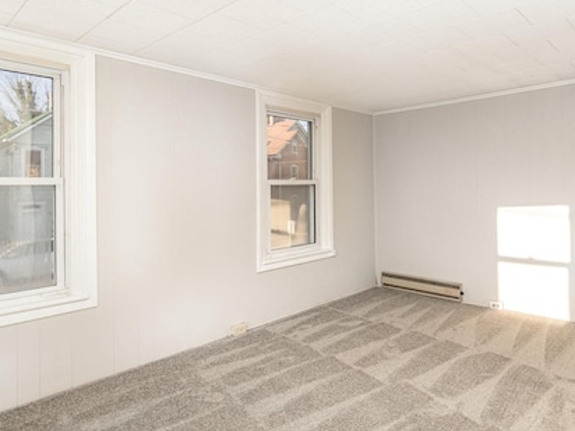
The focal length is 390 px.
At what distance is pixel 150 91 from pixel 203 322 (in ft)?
6.33

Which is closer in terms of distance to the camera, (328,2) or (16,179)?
(328,2)

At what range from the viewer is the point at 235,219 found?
368 centimetres

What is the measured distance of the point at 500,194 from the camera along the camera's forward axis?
12.8ft

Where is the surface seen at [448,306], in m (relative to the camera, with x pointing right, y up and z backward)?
(1.79, -1.00, -4.18)

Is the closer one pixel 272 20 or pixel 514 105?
pixel 272 20

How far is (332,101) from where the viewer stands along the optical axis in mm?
4359

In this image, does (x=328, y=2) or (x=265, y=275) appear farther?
(x=265, y=275)

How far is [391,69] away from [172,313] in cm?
267

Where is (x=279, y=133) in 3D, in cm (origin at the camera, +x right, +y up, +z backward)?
(-6, 88, -416)

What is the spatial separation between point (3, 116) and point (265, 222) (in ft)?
6.93

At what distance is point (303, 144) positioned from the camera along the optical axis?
14.6 feet

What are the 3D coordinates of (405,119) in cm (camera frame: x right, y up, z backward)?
(149, 121, -471)

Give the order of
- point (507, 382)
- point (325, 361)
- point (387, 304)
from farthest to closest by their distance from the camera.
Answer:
1. point (387, 304)
2. point (325, 361)
3. point (507, 382)

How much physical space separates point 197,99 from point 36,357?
213 centimetres

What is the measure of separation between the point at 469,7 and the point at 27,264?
3176 millimetres

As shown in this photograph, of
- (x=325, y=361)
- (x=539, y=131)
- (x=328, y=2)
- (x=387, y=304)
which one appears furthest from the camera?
(x=387, y=304)

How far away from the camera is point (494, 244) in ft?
13.1

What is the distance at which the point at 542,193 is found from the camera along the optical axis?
3.60 m

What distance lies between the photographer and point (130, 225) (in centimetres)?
312

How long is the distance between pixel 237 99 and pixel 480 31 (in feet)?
7.03

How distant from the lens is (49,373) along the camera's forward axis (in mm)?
2836

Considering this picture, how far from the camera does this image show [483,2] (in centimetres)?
192
